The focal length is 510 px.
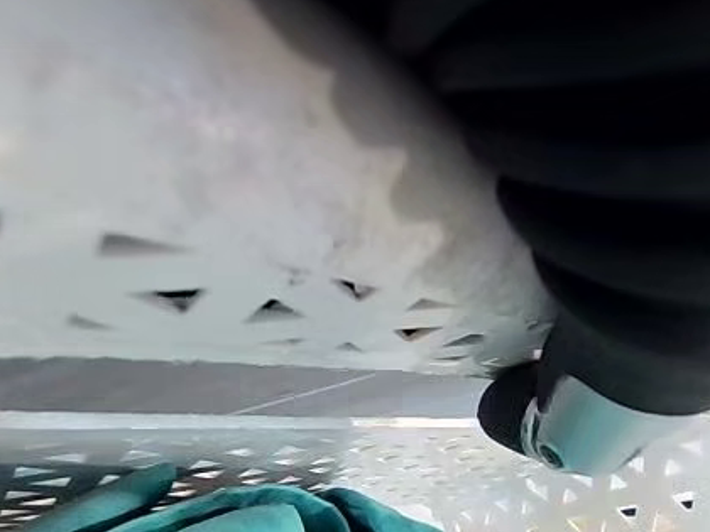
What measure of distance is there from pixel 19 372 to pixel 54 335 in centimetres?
3.7

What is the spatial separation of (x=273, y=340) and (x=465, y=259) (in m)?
0.033

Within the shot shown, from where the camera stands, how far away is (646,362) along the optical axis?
0.064 m

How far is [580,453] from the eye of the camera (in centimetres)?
8.9

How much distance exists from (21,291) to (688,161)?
0.244 feet

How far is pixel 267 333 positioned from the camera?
0.262 ft

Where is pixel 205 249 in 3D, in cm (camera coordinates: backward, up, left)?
(-6.5, 0.2, 1.8)

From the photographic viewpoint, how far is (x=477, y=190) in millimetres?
65

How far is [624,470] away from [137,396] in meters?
0.135

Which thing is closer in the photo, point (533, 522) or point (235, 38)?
point (235, 38)

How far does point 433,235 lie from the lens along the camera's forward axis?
6.9cm

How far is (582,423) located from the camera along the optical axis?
84 millimetres

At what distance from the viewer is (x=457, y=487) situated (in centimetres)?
19.0

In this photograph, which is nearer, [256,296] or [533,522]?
[256,296]

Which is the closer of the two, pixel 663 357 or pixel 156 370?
pixel 663 357

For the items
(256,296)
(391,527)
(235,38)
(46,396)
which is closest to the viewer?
(235,38)

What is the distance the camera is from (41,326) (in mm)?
71

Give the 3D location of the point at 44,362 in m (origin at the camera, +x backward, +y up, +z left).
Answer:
(-0.099, -0.018, 0.055)

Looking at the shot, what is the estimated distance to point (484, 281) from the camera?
2.96 inches

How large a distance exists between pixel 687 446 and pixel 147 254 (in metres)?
0.139

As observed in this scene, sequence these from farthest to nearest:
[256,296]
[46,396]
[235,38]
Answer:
[46,396], [256,296], [235,38]

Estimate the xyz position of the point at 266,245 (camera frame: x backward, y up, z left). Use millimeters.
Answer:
(-66, 2, 11)

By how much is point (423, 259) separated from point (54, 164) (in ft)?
0.139
